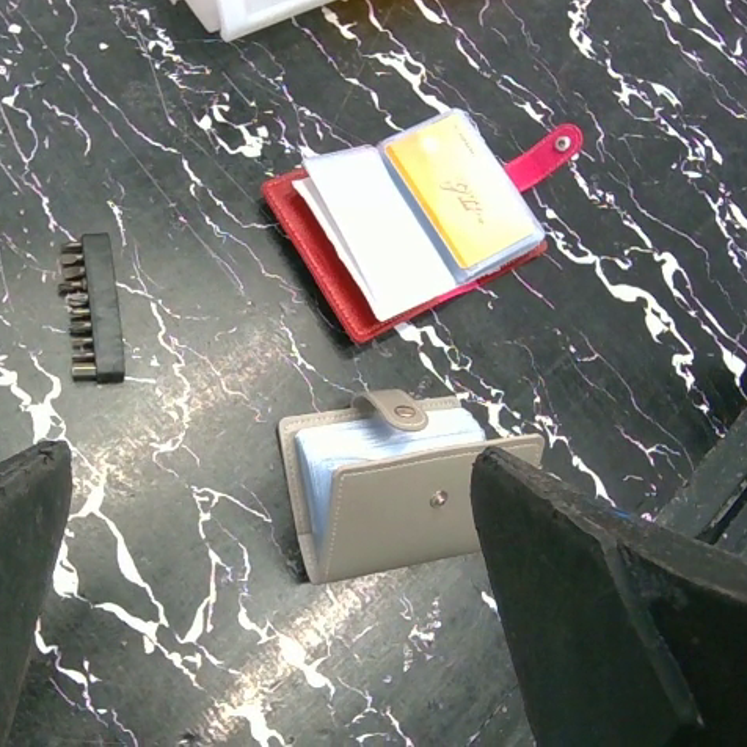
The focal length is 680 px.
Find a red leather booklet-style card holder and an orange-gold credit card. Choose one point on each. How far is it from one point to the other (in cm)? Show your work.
Red leather booklet-style card holder: at (557, 146), depth ~ 42.4 cm
Orange-gold credit card: at (441, 159), depth ~ 39.4 cm
Offset across the image ~ 8.2 cm
Depth offset = 42.4 - 39.4 = 3.0 cm
Total distance = sqrt(offset across the image**2 + depth offset**2) = sqrt(8.2**2 + 3.0**2) = 8.7 cm
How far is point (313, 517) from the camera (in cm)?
32.3
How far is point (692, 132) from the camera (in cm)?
50.0
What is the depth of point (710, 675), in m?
0.068
